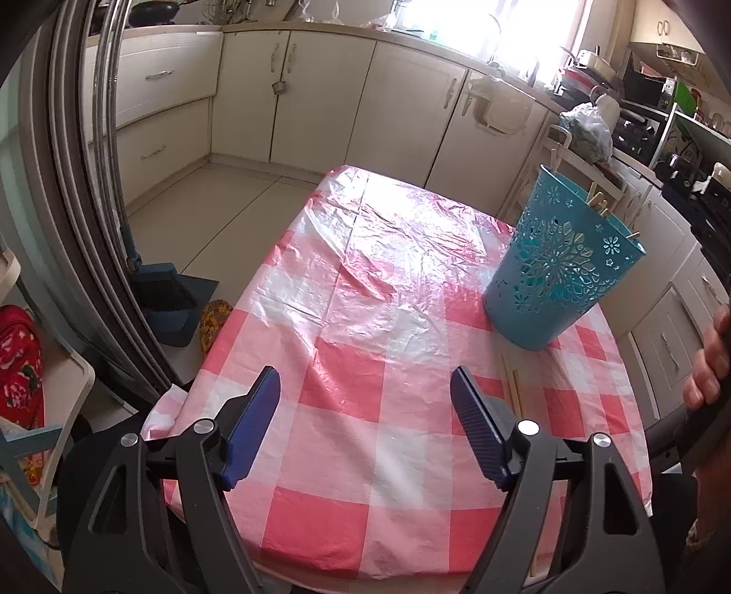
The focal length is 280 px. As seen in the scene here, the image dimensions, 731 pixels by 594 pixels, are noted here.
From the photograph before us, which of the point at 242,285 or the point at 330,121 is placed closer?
the point at 242,285

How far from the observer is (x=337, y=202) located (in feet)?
1.15

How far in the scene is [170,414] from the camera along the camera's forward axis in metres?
0.18

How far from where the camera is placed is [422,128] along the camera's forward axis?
0.99 m

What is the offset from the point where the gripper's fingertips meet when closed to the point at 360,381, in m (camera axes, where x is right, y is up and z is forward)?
(-0.002, -0.025, 0.063)

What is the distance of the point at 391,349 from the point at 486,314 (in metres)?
0.13

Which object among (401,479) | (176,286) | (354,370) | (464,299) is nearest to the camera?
(401,479)

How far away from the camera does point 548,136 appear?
2.612ft

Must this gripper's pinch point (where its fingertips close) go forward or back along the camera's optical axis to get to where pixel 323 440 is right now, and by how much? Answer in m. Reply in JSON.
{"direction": "forward", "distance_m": 0.026}

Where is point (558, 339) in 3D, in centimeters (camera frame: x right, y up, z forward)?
(24.1, -5.3, 28.5)

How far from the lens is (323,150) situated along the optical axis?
1.14 m

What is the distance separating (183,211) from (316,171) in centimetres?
63.3

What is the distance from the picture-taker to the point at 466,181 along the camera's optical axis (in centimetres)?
110.0

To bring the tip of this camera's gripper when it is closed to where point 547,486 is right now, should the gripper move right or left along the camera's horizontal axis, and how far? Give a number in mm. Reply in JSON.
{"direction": "right", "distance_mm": 46}

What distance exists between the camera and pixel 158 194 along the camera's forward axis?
0.97 m

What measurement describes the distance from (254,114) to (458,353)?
1.34 meters

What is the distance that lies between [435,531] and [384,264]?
0.805 ft

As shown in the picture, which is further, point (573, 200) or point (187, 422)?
point (573, 200)

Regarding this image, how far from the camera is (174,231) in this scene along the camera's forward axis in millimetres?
859

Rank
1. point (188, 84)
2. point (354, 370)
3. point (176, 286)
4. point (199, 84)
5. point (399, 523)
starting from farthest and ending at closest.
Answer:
point (199, 84) > point (188, 84) > point (176, 286) > point (354, 370) > point (399, 523)

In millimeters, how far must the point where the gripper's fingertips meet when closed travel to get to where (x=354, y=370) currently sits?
70

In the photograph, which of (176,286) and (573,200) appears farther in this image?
(176,286)

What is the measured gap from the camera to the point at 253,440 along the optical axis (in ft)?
0.27

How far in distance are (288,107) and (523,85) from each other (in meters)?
1.00

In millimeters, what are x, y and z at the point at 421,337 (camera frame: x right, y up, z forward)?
(49, -35, 237)

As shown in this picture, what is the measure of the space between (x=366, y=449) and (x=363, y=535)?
0.188 feet

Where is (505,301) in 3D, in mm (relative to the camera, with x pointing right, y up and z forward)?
(141, -5, 255)
